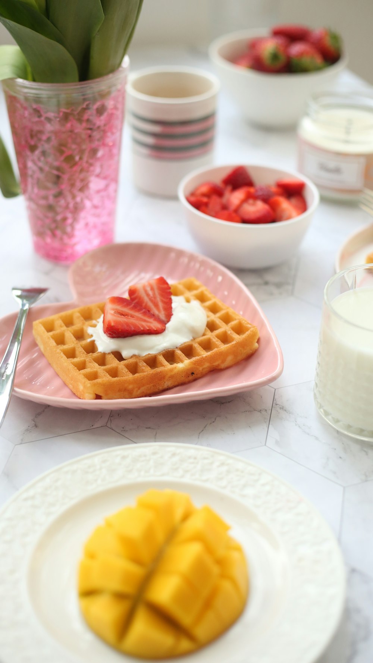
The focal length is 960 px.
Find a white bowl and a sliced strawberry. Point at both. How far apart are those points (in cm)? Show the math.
White bowl: pixel (265, 86), depth ≈ 89.5 cm
Sliced strawberry: pixel (129, 319), depth ≈ 61.2 cm
Difference in the image plane ≈ 24.6 cm
Depth difference = 89.5 - 61.2 = 28.3 cm
Distance = √(difference in the image plane² + depth difference²) = √(24.6² + 28.3²) = 37.5 cm
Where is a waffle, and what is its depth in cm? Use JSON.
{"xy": [147, 368], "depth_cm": 59.8}
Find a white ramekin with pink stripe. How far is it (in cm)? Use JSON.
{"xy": [171, 125], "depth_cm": 79.5}
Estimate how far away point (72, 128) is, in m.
0.668
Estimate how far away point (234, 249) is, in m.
0.712
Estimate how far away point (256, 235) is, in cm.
70.0
